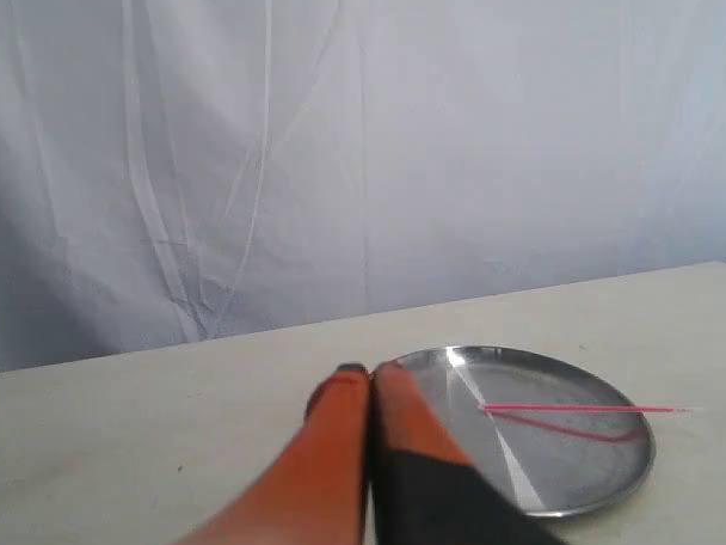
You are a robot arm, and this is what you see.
- Does the gap between the lens and the stick seen at x=584, y=409 exceed 14in?
- yes
- Could you figure out which of point x=572, y=252 and the plate seen at x=548, y=483 is farther away?
- My answer is point x=572, y=252.
- camera to point x=400, y=448 longer than camera to point x=706, y=341?
- no
- Looking at this photo, what's the depth of point x=718, y=219 (inches)?
- Around 41.9in.
- Okay, point x=29, y=470 versus point x=288, y=165: which one's closer to the camera?
- Point x=29, y=470 is nearer the lens.
- I'd like the distance from the camera to point x=469, y=146. (Unit: inches)
- Somewhere near 34.3in.
